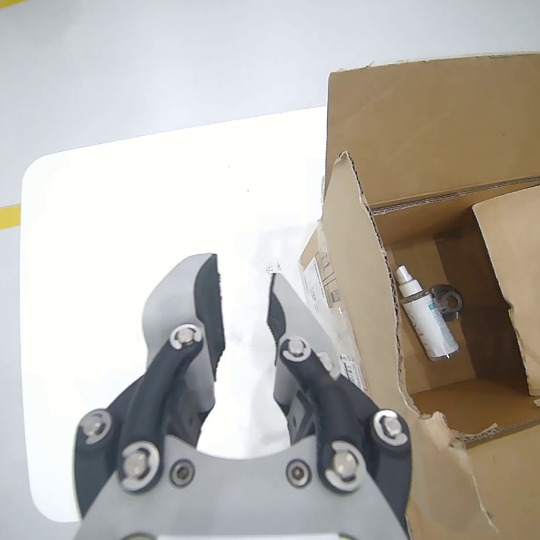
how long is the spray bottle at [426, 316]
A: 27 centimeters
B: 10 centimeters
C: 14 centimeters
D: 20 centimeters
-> C
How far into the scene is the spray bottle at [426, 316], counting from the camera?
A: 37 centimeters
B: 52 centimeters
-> A
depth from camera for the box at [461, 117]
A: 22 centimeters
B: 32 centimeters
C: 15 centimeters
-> A
